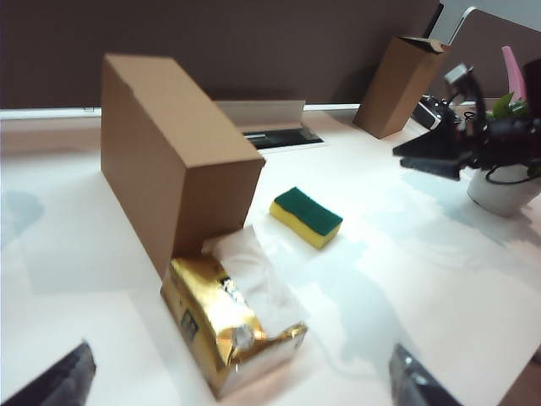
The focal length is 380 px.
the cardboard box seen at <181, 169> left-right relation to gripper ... left
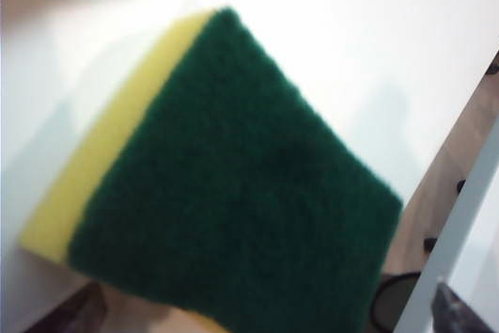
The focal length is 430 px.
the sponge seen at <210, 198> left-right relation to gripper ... left
